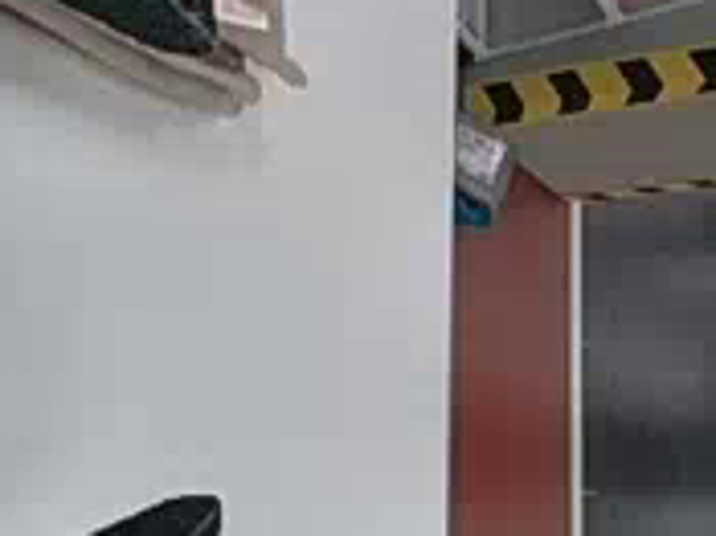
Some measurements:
Distance of pixel column 615, row 423 from the lens?
[A] 188cm
[B] 104cm
[C] 339cm
C
distance camera pixel column 652, row 177
[A] 132cm
[B] 271cm
B
Distance, pixel column 345, row 288 to pixel column 235, row 235?
[A] 8cm
[B] 15cm
A
Depth estimate for pixel column 235, row 235, please.
[A] 82cm
[B] 19cm
[C] 39cm
C
Is pixel column 705, row 210 or is pixel column 317, row 194 the farther one from the camera?
[A] pixel column 317, row 194
[B] pixel column 705, row 210
B
Does pixel column 501, row 128 or pixel column 345, row 288 sit farther from the camera?
[A] pixel column 501, row 128
[B] pixel column 345, row 288
A
If you stretched a string from pixel column 317, row 194 straight to pixel column 501, row 128, how long would it be?
[A] 1508cm
[B] 209cm
[C] 780cm
[D] 403cm
B
Roughly how far is pixel column 615, row 423 from pixel column 652, row 177 in the actual scene?
[A] 40cm
[B] 114cm
[C] 68cm
B
